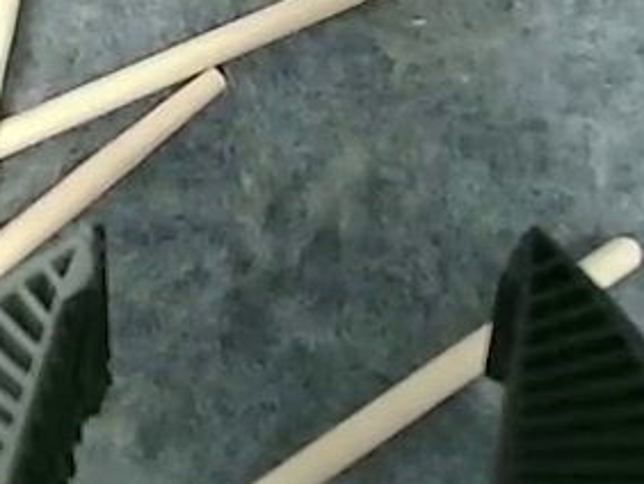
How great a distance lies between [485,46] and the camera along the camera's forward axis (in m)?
0.15

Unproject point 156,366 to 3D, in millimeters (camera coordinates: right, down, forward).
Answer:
(-22, 17, 142)

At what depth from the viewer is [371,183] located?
0.486 feet

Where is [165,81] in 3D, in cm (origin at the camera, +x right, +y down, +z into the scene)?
(-2.1, -2.2, 14.1)

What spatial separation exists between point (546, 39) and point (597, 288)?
4.9 cm

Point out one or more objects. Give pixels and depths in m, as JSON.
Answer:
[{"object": "single chopstick", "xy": [345, 448], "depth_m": 0.143}]

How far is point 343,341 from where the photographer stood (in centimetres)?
14.8

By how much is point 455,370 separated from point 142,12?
65 mm

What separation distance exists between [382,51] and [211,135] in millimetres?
28

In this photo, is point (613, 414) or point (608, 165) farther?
point (608, 165)

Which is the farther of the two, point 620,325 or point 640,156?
point 640,156

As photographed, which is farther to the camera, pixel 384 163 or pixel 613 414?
pixel 384 163

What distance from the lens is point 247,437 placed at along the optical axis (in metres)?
0.14

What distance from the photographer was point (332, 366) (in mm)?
147

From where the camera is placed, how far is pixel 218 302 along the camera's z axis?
0.14m

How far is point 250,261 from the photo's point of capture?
0.14 meters

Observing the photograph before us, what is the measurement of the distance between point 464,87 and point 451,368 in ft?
0.13

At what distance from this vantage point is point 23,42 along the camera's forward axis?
5.45 inches
